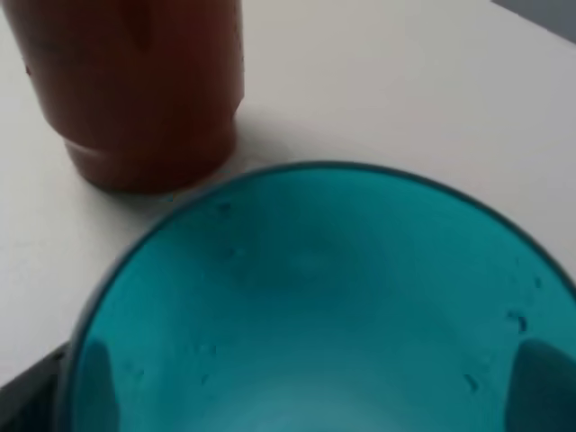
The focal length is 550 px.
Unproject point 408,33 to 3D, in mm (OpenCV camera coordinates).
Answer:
(55, -86, 259)

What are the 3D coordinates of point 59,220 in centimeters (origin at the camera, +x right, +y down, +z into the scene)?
(-7.8, 0.1, 18.8)

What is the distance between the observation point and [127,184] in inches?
7.58

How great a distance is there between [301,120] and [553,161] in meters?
0.098

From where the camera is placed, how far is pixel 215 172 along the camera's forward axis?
0.206m

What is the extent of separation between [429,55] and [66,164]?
0.531 ft

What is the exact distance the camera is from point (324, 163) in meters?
0.208

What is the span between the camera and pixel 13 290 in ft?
0.560

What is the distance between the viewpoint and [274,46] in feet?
0.826

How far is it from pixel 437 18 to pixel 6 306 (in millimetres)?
223

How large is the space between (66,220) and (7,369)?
53 millimetres

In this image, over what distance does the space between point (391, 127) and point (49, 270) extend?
5.39 inches

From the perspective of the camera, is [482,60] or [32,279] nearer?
[32,279]

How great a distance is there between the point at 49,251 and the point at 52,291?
0.015 metres

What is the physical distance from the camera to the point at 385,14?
0.268m

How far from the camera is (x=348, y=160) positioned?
0.693 feet

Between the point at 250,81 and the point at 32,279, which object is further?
the point at 250,81

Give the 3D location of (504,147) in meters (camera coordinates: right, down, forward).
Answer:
(0.084, -0.027, 0.216)

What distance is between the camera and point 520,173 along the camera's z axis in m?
0.208

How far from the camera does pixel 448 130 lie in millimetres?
221
